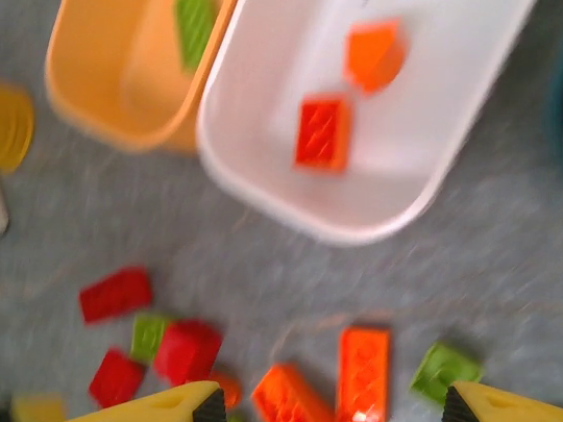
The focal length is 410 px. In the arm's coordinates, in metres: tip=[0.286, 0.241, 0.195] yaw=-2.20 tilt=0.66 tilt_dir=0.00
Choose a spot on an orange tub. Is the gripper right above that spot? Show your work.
Orange tub: at (118, 82)
Going straight down, the gripper lands at: (452, 318)
Gap right in the picture ≈ -0.282 m
Gap up in the picture ≈ 0.200 m
Picture right, in the arm's axes = (cos(yaw), sin(yaw)) = (cos(-2.20), sin(-2.20)) = (-0.589, -0.808)
Picture up, in the arm's axes = (-sin(yaw), cos(yaw)) = (0.808, -0.589)
Move = gap right × picture right + gap up × picture up = -0.282 × (-0.589, -0.808) + 0.200 × (0.808, -0.589) = (0.328, 0.110) m
New position = tip + move = (0.286, 0.241) + (0.328, 0.110) = (0.614, 0.351) m
Distance to move = √(0.328² + 0.110²) = 0.346 m
Lined up (within 0.02 m)? 0.346 ≥ 0.02, so no
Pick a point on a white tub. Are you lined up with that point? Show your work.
White tub: at (280, 54)
Going straight down, the gripper lands at: (452, 318)
Gap right in the picture ≈ -0.109 m
Gap up in the picture ≈ 0.184 m
Picture right, in the arm's axes = (cos(yaw), sin(yaw)) = (cos(-2.20), sin(-2.20)) = (-0.589, -0.808)
Picture up, in the arm's axes = (-sin(yaw), cos(yaw)) = (0.808, -0.589)
Move = gap right × picture right + gap up × picture up = -0.109 × (-0.589, -0.808) + 0.184 × (0.808, -0.589) = (0.213, -0.020) m
New position = tip + move = (0.286, 0.241) + (0.213, -0.020) = (0.499, 0.221) m
Distance to move = √(0.213² + (-0.020)²) = 0.214 m
Lined up (within 0.02 m)? 0.214 ≥ 0.02, so no
